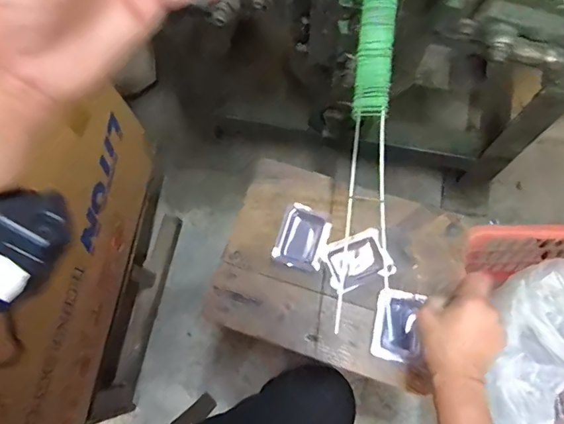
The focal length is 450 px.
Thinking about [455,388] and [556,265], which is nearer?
[455,388]

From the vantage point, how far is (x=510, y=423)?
23.27 inches

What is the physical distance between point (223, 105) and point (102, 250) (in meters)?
0.497

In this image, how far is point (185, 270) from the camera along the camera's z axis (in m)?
1.100

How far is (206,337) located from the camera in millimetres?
1075

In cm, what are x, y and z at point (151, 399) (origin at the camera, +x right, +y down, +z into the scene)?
(-30.2, 43.3, 103.7)

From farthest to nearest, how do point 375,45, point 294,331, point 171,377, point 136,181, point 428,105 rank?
point 428,105
point 171,377
point 136,181
point 294,331
point 375,45

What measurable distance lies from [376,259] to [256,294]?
172 millimetres

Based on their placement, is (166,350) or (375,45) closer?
(375,45)

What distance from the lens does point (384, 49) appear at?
476mm

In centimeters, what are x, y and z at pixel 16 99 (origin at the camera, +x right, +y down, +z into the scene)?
(-10.9, -4.6, 18.4)

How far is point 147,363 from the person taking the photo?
1.047m

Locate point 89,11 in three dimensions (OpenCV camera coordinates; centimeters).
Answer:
(-7.6, -7.9, 17.7)

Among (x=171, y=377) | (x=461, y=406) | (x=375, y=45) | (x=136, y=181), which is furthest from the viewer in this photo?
(x=171, y=377)

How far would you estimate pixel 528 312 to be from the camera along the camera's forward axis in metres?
0.677

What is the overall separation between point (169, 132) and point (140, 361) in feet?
1.932

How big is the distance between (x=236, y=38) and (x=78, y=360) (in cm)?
77.9

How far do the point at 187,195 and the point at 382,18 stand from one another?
790 mm

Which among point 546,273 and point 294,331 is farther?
point 546,273

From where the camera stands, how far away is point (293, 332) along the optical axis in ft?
1.984

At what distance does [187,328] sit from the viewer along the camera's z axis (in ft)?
3.485

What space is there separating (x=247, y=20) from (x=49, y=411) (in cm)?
87.7

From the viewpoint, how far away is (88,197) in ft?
2.157
